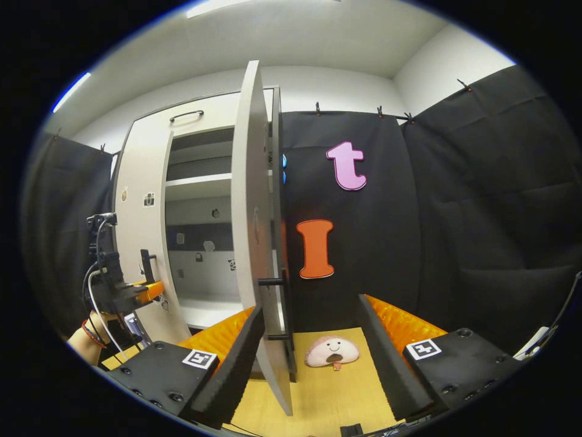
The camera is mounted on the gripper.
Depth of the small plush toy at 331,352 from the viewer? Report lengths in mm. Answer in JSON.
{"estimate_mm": 461}
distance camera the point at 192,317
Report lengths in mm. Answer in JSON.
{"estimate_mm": 427}
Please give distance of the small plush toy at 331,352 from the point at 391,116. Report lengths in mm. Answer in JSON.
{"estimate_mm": 1160}
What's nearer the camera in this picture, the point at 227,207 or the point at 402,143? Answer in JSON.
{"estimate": "point at 227,207"}
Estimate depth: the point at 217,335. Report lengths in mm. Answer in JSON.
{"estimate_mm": 90}
